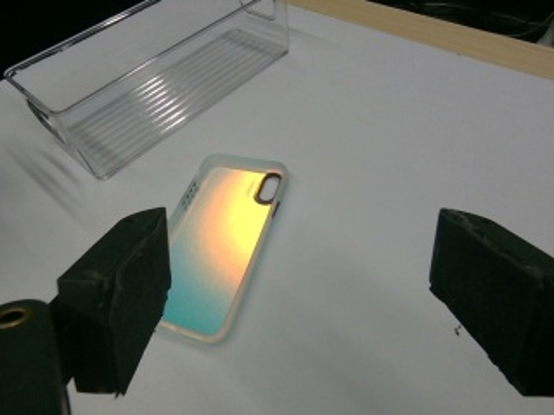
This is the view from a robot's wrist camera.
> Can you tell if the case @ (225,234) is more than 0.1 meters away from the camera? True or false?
True.
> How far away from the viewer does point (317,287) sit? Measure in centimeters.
It's roughly 24.2 centimeters from the lens.
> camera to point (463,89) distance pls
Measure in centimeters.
That's 35.2 centimeters.
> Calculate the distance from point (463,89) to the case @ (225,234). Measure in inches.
Best guess: 10.2 inches.
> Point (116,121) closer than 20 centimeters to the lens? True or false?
False.
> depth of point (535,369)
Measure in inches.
I'd estimate 2.7 inches.
